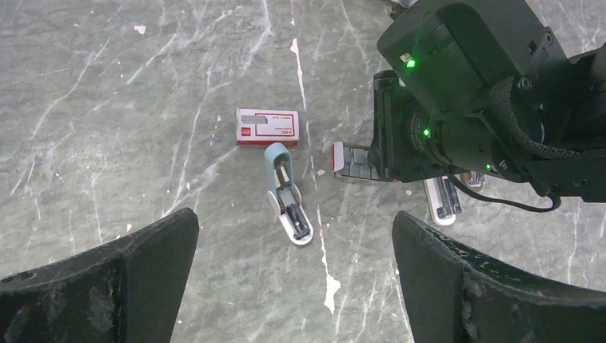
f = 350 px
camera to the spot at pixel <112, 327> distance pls 0.086 meters
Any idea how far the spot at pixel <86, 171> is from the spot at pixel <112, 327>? 0.302 meters
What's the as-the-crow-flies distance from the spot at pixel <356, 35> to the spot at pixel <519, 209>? 0.317 meters
